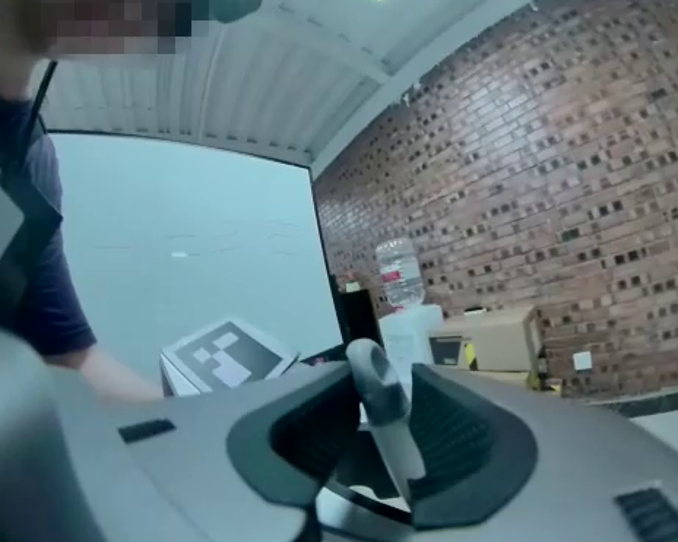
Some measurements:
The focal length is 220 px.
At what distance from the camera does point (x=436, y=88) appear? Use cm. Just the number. 108.3
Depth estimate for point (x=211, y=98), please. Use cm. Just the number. 152.0
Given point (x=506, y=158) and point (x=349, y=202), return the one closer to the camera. point (x=506, y=158)
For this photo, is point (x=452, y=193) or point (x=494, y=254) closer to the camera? point (x=494, y=254)
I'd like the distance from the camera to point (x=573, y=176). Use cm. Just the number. 59.1
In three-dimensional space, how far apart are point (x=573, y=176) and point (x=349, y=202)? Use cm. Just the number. 173.3
